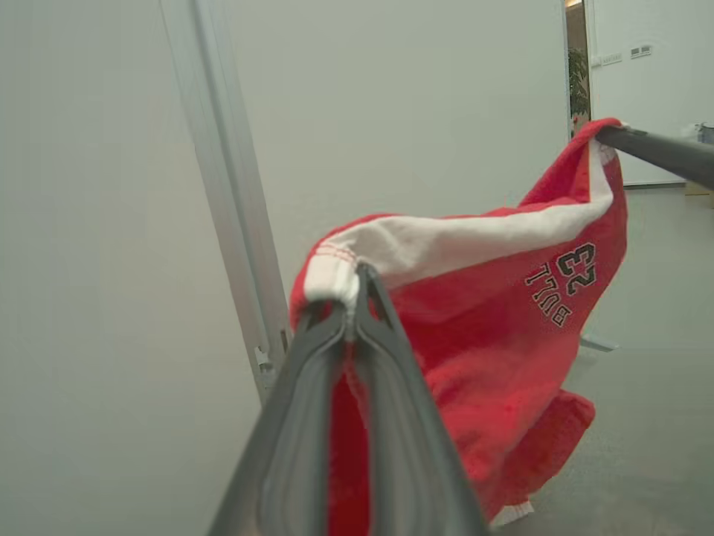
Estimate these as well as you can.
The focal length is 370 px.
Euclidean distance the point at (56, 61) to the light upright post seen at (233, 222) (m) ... 0.214
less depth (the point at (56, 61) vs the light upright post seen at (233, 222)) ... point at (56, 61)
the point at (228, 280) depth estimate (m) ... 0.412
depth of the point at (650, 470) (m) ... 0.391
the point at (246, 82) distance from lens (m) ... 0.403
